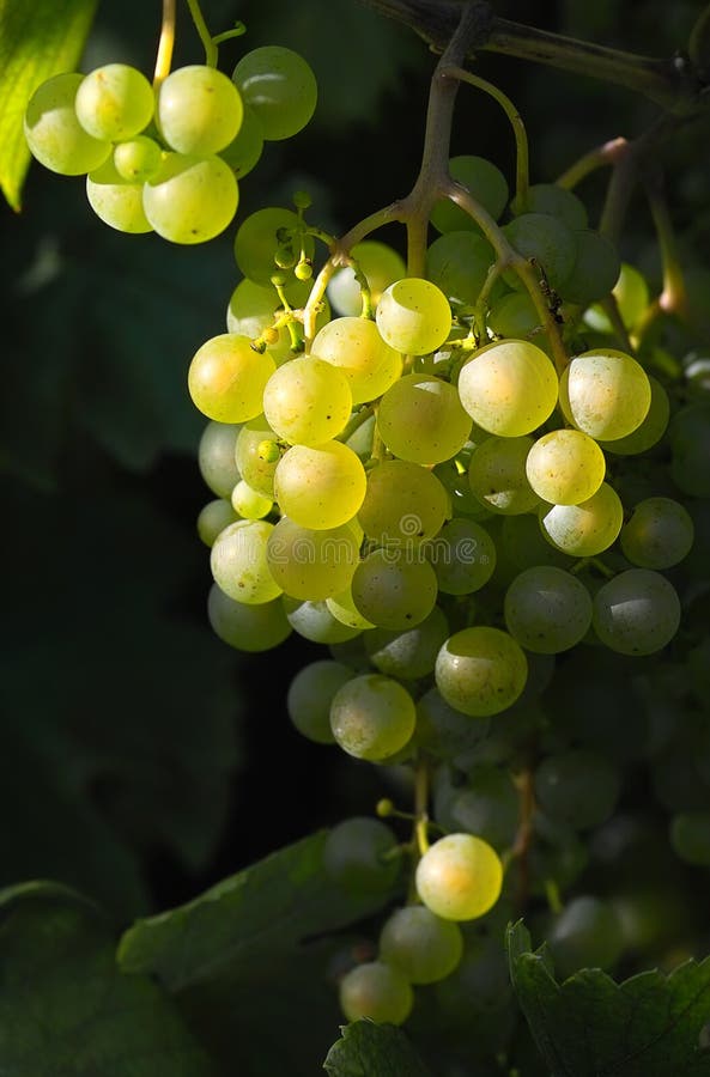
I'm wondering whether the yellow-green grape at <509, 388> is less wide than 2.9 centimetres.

Yep

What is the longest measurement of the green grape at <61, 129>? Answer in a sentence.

A ruler laid along the green grape at <61, 129> would read about 1.6 centimetres.

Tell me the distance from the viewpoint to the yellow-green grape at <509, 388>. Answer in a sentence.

Measured from the camera, the yellow-green grape at <509, 388> is 30.9 centimetres away.

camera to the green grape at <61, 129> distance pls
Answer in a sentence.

The green grape at <61, 129> is at a depth of 31.1 centimetres.

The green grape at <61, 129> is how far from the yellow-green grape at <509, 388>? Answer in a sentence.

Taking depth into account, the yellow-green grape at <509, 388> and the green grape at <61, 129> are 8.2 centimetres apart.

